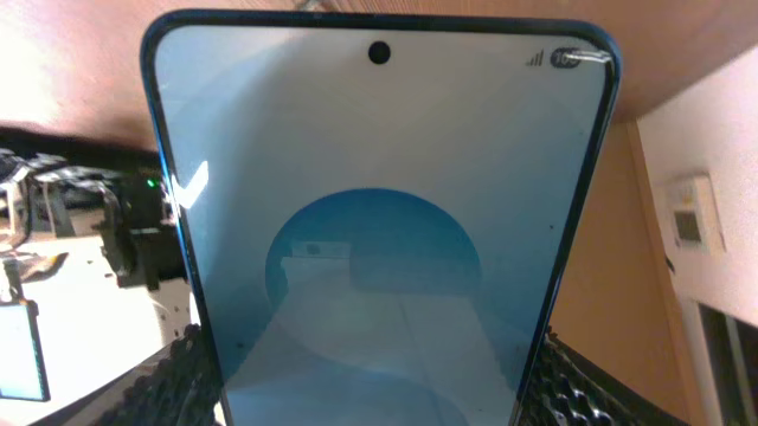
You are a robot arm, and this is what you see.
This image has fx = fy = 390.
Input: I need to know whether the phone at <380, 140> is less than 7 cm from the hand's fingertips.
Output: Yep
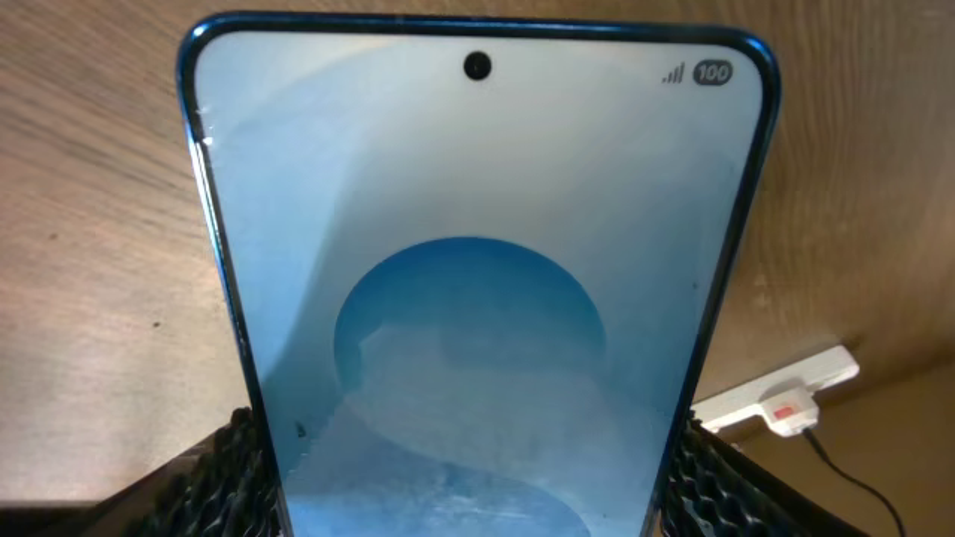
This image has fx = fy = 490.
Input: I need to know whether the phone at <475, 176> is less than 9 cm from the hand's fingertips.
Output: Yep
